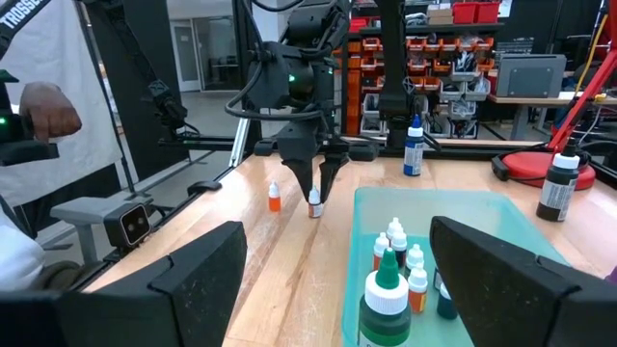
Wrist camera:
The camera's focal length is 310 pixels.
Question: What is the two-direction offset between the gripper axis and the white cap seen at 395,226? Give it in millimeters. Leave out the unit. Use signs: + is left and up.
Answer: [-89, -126]

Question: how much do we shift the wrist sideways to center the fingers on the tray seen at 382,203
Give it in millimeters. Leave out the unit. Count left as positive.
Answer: -86

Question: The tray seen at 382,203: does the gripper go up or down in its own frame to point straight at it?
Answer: down

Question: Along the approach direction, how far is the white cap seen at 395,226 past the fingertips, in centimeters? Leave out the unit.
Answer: 22

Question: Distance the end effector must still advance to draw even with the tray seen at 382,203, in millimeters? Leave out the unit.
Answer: 278

